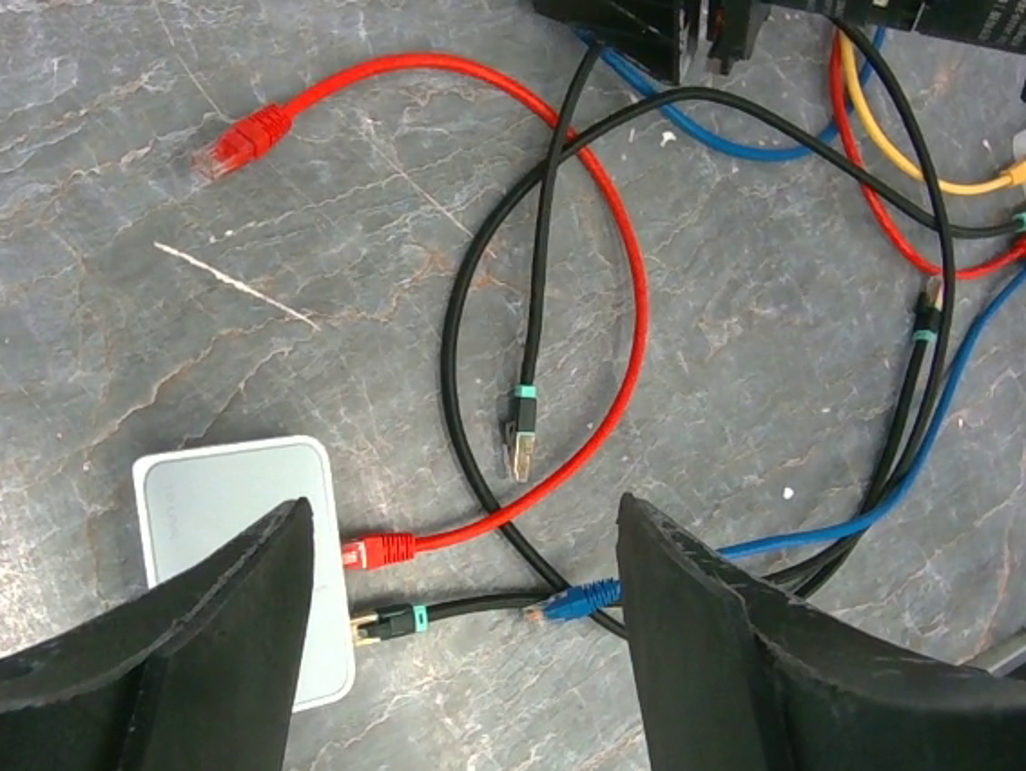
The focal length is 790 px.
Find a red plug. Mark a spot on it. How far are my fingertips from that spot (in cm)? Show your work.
Where the fingertips would meet: pixel (466, 517), depth ≈ 14.9 cm
Red plug: pixel (258, 131), depth ≈ 29.7 cm
Ahead = object depth - fingertip depth = 29.7 - 14.9 = 14.8 cm
Right of the fingertips ≈ -8.1 cm
Down from the fingertips ≈ -12.8 cm
Total distance = √(ahead² + right² + down²) = √(14.8² + (-8.1)² + (-12.8)²) = 21.2 cm
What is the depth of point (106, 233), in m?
0.290
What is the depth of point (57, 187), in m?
0.283
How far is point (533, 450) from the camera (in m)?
0.368
